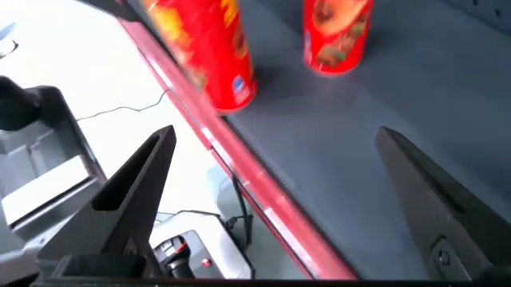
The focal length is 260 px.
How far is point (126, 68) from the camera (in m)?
1.590
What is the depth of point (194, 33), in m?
0.188
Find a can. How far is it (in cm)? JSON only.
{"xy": [336, 18], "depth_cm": 22.2}
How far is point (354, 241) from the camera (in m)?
0.217
